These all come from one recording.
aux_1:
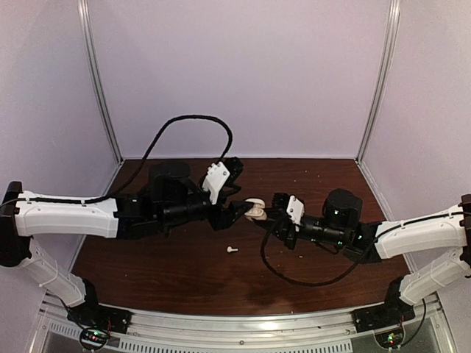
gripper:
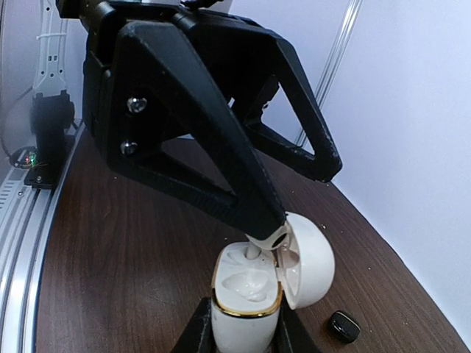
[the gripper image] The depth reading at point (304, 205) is 57.6 centimeters.
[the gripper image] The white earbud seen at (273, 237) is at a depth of 8.1 centimeters.
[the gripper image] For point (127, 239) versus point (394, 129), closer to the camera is point (127, 239).
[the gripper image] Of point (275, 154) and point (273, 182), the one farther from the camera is point (273, 182).
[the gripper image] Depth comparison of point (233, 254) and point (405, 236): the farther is point (405, 236).
